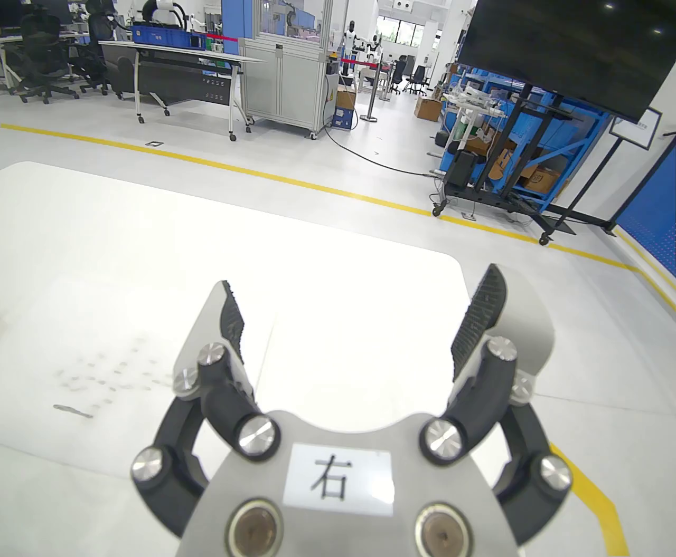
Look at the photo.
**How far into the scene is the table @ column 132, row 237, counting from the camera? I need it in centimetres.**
39 cm

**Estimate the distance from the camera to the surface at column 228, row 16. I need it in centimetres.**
529 cm

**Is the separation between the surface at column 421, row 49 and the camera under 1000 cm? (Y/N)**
Y

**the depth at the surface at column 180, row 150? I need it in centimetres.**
225 cm

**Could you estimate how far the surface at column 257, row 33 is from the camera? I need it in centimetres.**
260 cm

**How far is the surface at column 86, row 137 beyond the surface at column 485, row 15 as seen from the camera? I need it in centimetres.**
73 cm

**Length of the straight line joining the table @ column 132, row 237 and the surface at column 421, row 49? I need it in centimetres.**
777 cm

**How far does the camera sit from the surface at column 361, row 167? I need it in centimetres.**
265 cm

